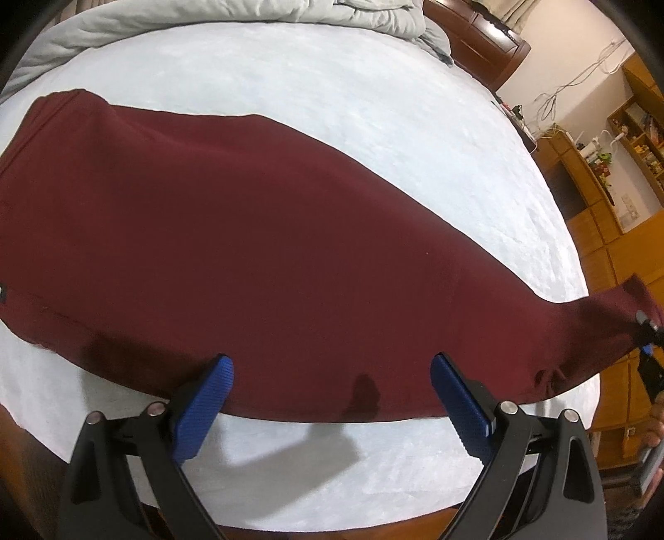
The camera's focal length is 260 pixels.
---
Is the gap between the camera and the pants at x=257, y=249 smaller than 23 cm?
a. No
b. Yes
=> b.
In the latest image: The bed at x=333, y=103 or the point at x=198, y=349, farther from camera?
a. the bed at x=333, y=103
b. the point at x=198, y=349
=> a.
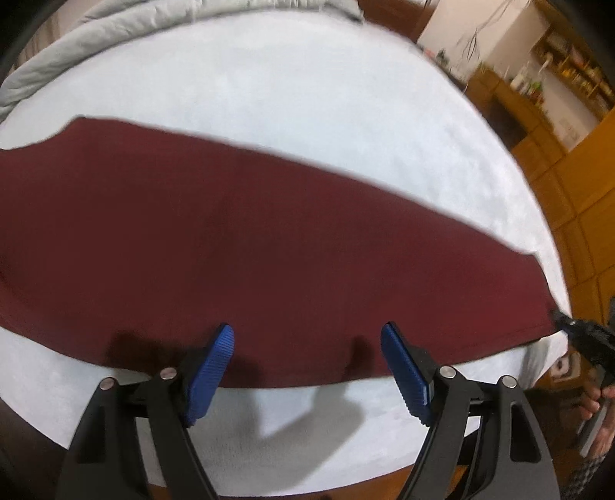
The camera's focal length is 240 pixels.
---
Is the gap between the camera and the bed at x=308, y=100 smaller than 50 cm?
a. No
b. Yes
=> b.
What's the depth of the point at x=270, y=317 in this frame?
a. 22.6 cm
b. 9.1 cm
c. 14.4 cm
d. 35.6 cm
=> c.
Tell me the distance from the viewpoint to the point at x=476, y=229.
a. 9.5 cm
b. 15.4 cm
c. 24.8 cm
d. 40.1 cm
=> c.
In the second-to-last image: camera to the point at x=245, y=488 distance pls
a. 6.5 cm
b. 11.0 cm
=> b.
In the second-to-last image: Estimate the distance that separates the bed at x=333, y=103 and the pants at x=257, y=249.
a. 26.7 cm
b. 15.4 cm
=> a.
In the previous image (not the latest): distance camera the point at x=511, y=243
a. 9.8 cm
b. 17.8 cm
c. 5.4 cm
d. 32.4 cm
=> d.
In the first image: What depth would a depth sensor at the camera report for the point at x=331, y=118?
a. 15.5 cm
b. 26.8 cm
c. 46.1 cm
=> b.
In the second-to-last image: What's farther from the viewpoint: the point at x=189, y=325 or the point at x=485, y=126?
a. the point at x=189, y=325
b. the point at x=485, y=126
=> b.
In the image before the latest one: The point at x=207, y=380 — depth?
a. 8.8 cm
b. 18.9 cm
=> a.
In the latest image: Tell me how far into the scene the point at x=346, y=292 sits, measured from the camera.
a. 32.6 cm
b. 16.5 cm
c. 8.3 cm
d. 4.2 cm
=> b.
